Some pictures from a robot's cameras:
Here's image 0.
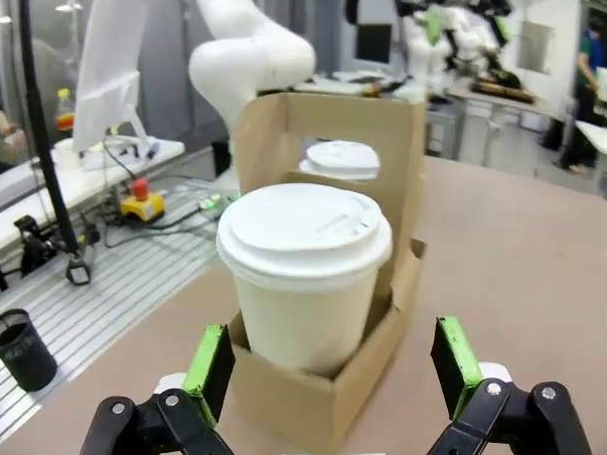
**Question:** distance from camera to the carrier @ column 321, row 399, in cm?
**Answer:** 19.6 centimeters

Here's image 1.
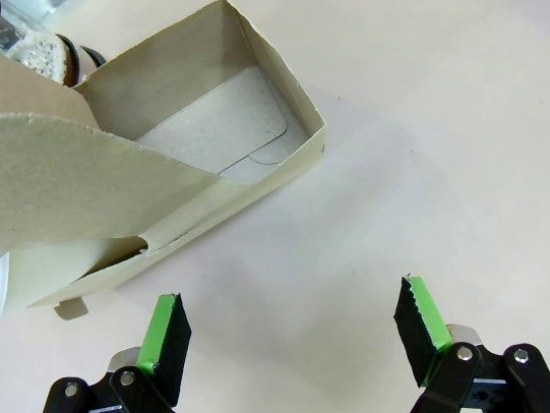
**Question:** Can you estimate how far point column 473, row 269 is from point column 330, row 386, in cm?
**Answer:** 12.6 centimeters

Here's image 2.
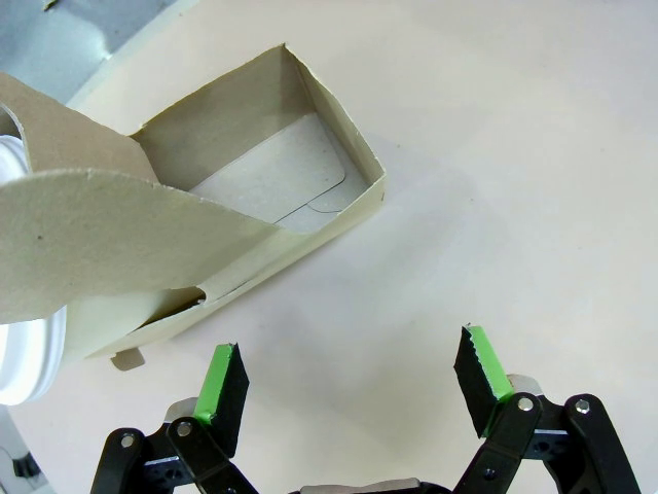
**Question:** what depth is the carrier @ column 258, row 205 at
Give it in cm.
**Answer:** 25.1 centimeters

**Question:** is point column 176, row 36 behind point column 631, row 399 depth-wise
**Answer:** yes

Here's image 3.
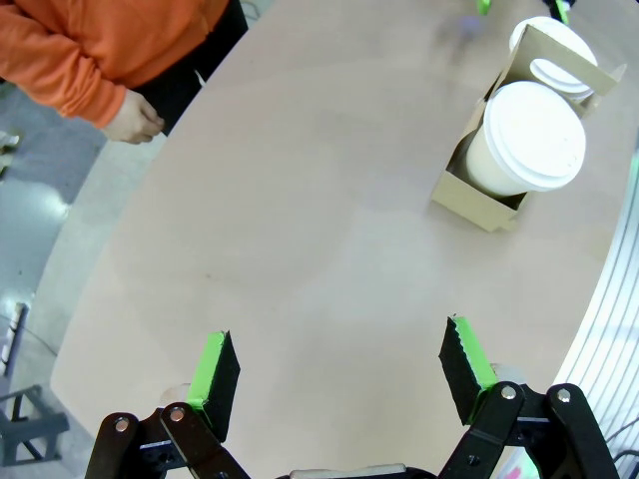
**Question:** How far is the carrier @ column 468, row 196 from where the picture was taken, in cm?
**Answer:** 33.1 centimeters

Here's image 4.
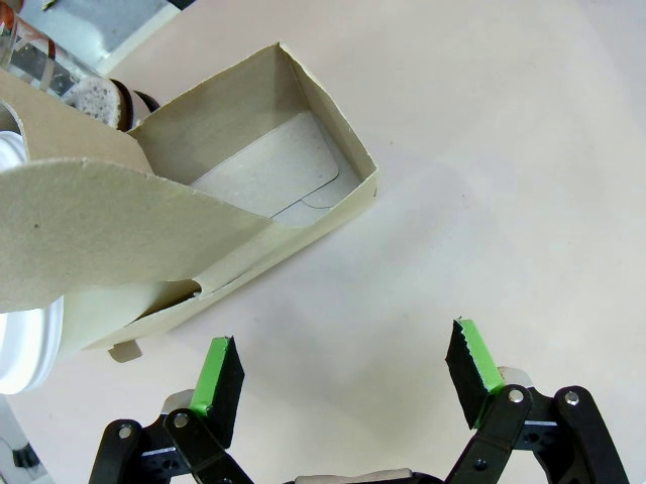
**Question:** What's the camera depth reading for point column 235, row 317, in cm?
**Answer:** 24.9 centimeters

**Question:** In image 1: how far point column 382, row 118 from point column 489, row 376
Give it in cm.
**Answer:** 18.8 centimeters

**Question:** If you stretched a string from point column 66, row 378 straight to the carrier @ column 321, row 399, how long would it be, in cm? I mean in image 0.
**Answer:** 45.3 centimeters

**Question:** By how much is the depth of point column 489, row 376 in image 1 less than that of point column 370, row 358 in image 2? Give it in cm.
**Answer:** 15.3 centimeters

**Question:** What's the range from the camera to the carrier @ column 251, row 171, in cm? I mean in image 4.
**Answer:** 25.3 centimeters

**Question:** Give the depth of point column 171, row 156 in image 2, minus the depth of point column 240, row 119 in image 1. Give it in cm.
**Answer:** -4.2 centimeters

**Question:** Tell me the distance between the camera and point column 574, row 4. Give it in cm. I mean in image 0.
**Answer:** 380.9 centimeters

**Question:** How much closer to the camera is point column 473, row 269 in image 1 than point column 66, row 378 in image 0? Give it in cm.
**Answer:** 21.0 centimeters

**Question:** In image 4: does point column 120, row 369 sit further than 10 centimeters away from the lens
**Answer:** yes

